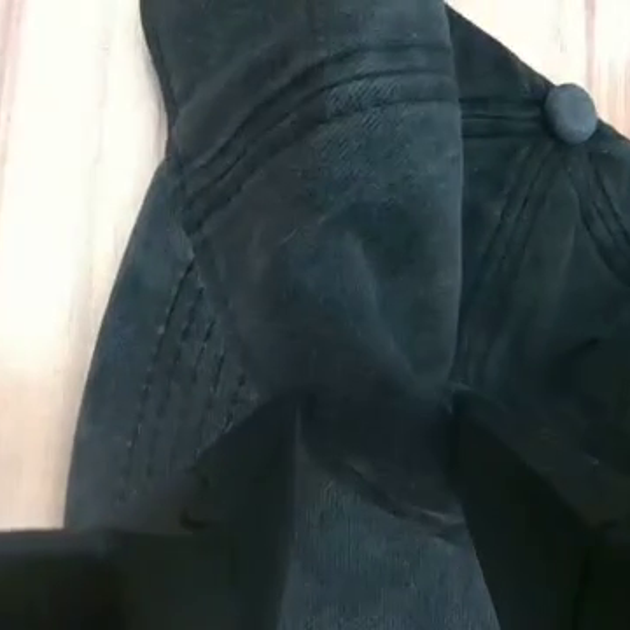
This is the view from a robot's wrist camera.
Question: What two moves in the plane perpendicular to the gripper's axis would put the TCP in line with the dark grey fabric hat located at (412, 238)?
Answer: Right by 0.008 metres, up by 0.029 metres

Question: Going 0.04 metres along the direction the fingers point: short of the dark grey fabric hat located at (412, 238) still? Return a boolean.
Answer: False

